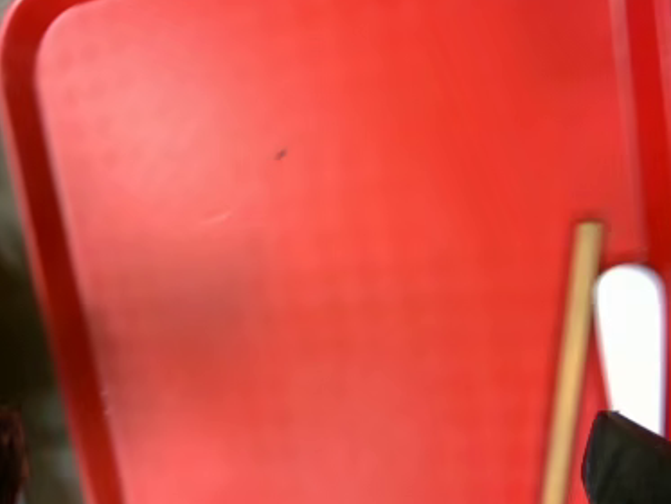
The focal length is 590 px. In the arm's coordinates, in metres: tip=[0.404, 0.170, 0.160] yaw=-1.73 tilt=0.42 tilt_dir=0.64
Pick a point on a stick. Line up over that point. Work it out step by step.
Stick: pixel (587, 234)
Going straight down, the gripper lands at: (422, 252)
Offset right in the picture ≈ 0.064 m
Offset up in the picture ≈ 0.013 m
Picture right, in the arm's axes = (cos(yaw), sin(yaw)) = (cos(-1.73), sin(-1.73)) = (-0.159, -0.987)
Picture up, in the arm's axes = (-sin(yaw), cos(yaw)) = (0.987, -0.159)
Move = offset right × picture right + offset up × picture up = 0.064 × (-0.159, -0.987) + 0.013 × (0.987, -0.159) = (0.003, -0.065) m
Target = tip + move = (0.404, 0.170) + (0.003, -0.065) = (0.407, 0.105) m
Length of the move = √(0.003² + (-0.065)²) = 0.065 m
Lined up before the move (within 0.02 m)? 0.065 ≥ 0.02, so no
